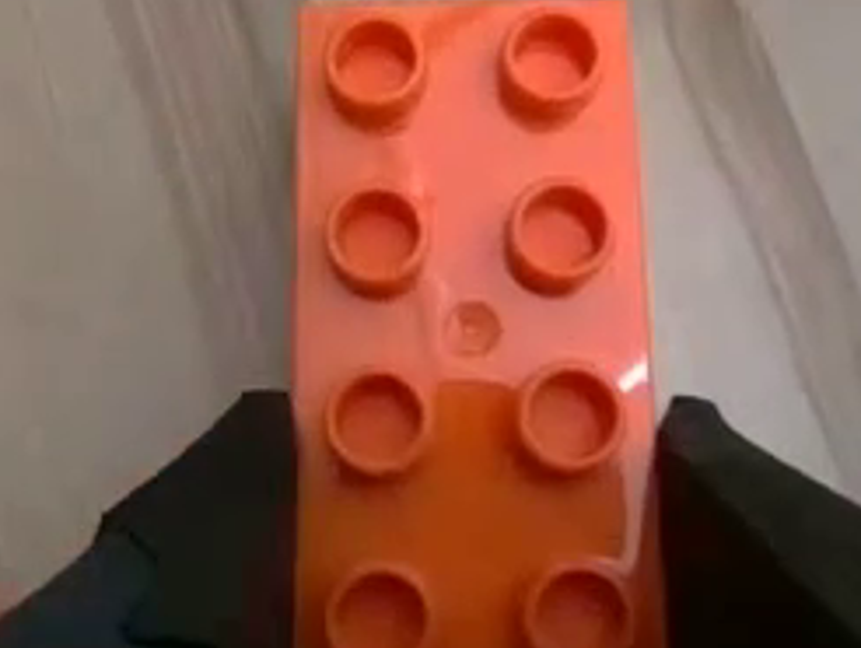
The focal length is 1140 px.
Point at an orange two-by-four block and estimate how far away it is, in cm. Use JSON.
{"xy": [477, 551], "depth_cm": 9.2}
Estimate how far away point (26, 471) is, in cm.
11.5
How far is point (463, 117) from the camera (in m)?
0.102
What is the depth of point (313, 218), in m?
0.100
